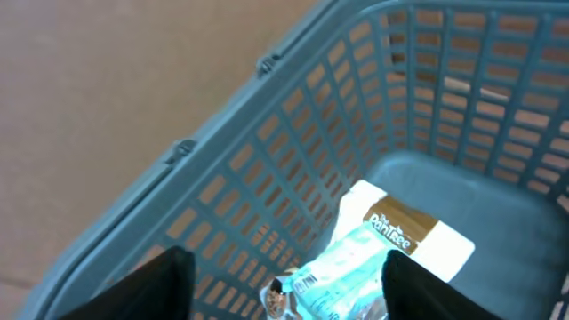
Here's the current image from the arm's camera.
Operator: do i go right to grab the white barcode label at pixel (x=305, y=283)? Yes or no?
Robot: Yes.
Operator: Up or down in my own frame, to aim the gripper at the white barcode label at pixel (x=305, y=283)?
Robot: Down.
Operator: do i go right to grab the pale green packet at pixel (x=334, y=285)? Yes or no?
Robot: Yes.
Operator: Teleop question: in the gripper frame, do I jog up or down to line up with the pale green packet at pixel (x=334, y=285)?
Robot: Down.
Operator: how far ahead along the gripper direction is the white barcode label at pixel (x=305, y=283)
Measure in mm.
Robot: Approximately 150 millimeters.
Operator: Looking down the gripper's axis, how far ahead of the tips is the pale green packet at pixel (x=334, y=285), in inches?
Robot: Roughly 5.5 inches.
